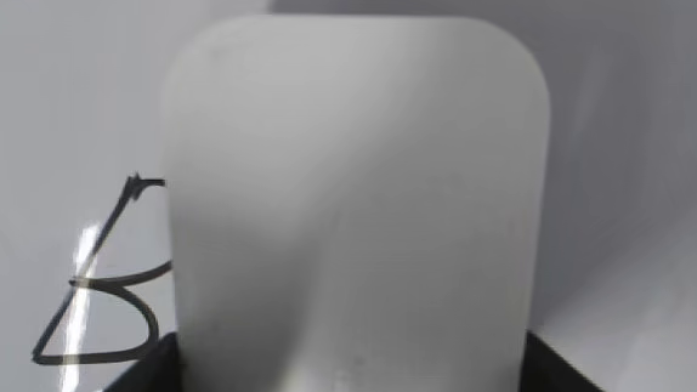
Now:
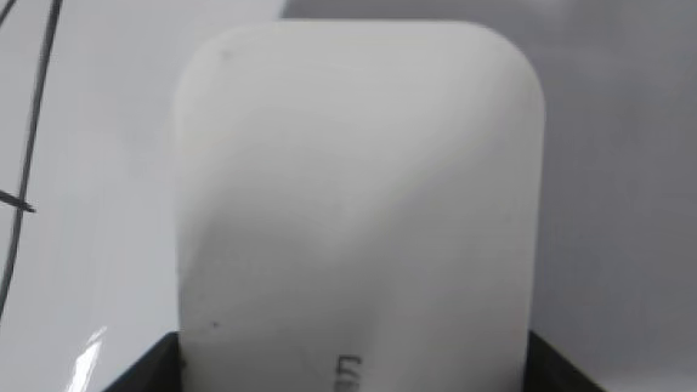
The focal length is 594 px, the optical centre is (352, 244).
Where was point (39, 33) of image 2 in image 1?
out of view
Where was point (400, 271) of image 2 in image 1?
out of view
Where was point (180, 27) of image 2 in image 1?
out of view
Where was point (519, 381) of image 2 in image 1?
on the gripper
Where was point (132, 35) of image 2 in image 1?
out of view
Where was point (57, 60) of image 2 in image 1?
out of view
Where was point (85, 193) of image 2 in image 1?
out of view
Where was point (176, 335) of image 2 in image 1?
on the gripper
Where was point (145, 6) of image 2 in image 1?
out of view
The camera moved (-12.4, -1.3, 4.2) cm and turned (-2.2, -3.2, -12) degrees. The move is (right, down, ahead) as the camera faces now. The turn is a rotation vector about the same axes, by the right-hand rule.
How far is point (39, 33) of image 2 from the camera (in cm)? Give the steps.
Match in image 1: out of view, so can't triangulate
Depth ≈ 15.9 cm
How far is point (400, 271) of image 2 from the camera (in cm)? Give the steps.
Match in image 1: out of view, so can't triangulate
Depth ≈ 10.1 cm
